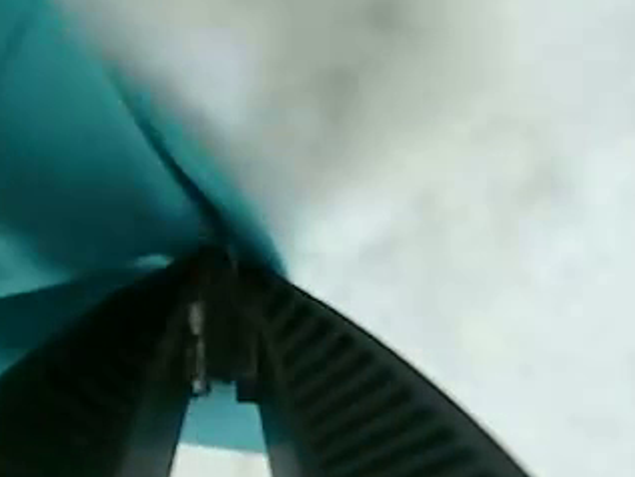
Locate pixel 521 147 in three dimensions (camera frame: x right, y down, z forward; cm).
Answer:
(2.5, -1.1, 11.0)

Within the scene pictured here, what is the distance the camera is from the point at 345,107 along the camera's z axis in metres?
0.109

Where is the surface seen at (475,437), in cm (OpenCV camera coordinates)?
(1.7, 2.1, 9.8)

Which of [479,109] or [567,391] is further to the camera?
[567,391]

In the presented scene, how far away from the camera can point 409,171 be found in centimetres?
11.4

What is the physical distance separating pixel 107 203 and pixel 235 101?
0.081 feet

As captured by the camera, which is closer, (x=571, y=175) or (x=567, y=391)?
(x=571, y=175)

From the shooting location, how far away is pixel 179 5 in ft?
0.335

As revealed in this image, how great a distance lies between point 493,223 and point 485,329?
0.063 ft

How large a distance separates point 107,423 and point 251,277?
0.033 metres

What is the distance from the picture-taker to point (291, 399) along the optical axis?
0.104 metres

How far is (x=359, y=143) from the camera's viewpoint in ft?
0.368

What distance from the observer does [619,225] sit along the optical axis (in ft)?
0.379

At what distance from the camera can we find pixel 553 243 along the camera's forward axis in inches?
4.68

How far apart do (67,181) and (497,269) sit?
0.059 meters

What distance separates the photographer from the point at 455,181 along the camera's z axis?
0.114 meters

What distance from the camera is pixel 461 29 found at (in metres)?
0.100

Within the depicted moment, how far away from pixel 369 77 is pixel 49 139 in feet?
0.139

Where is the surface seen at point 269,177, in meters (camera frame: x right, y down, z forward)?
(-0.006, -0.008, 0.117)

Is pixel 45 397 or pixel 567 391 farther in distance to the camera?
pixel 567 391
